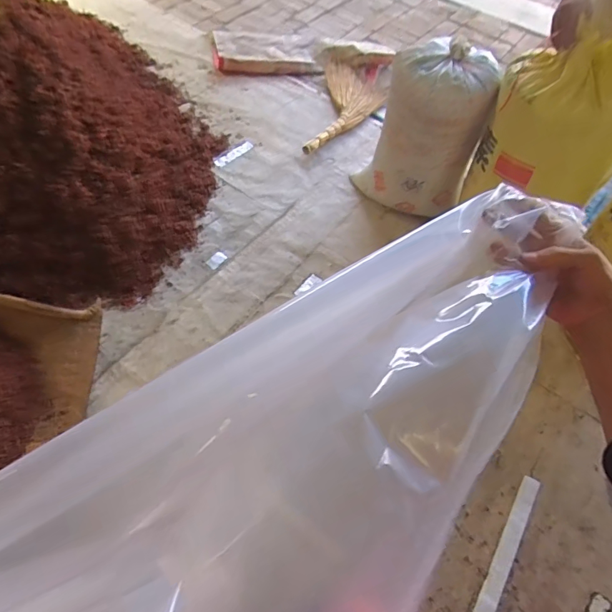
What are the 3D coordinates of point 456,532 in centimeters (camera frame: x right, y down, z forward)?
(42.8, 64.6, 128.4)

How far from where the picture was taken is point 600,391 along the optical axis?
0.411 meters

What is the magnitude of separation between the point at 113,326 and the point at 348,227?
1.010 meters

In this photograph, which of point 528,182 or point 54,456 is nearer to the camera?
point 54,456

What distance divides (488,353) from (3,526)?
349 millimetres

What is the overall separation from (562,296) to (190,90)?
2312 mm

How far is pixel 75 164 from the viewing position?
1.546 meters

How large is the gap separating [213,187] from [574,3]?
135.8 centimetres

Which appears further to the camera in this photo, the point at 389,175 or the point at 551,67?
the point at 389,175

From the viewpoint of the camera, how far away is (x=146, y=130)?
192.8 centimetres

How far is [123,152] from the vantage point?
1.696 m

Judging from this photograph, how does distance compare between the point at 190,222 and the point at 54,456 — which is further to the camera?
the point at 190,222

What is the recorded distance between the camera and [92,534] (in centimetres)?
28.0

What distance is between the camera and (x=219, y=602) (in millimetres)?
269

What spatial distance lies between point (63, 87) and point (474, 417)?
1.766m

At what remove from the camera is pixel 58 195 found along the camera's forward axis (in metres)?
1.574

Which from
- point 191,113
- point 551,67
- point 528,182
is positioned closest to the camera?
point 551,67

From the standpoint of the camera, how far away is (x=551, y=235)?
43.7 centimetres

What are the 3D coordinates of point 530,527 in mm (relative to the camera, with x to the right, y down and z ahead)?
(655, 646, 1313)

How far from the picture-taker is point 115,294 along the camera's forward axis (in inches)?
62.39

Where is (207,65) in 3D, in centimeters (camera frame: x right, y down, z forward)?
(-52.6, -128.3, 240.5)

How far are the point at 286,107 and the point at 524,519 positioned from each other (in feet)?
6.649

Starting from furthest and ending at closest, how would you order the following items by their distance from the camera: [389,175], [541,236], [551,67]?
[389,175] > [551,67] > [541,236]
